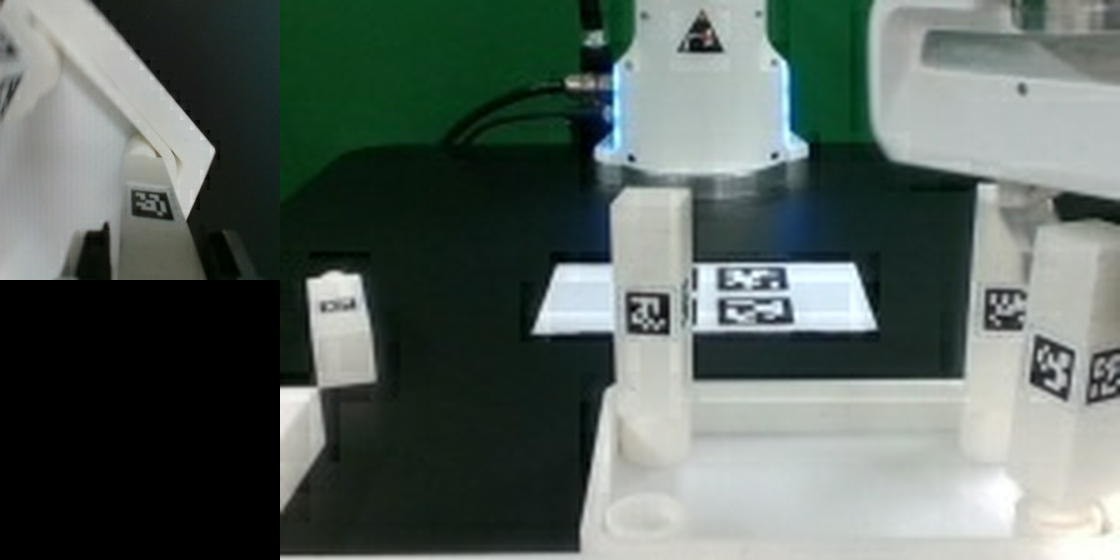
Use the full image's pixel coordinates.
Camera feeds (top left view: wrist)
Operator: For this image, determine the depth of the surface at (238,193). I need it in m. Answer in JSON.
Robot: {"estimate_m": 0.205}
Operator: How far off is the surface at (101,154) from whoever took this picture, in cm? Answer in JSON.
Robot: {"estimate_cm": 19.0}
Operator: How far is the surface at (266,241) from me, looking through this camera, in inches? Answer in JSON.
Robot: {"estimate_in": 8.5}
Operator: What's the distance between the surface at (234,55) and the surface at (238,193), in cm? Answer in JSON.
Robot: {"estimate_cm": 7.9}
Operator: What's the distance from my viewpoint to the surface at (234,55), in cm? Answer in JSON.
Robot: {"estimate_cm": 18.6}
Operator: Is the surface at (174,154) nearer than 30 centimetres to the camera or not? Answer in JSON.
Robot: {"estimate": true}
